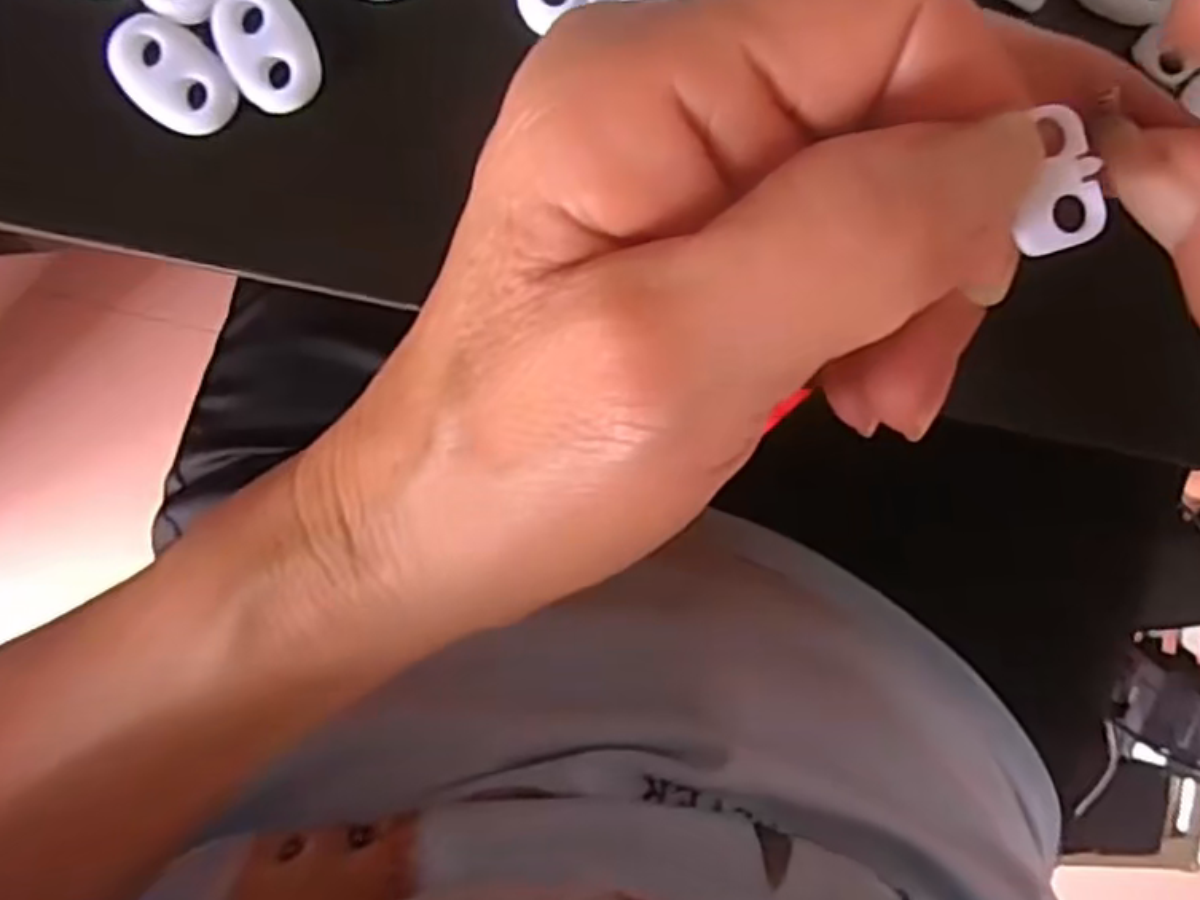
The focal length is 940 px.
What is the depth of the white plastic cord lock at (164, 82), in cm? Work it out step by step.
Opposite edges: (117, 25), (226, 125)
True span ≈ 2.6 cm
Span in pixels = √((226 − 117)² + (125 − 25)²) = 148 px
Depth = focal length × true span ÷ span in pixels = 940 × 2.6 ÷ 148 = 16.5 cm
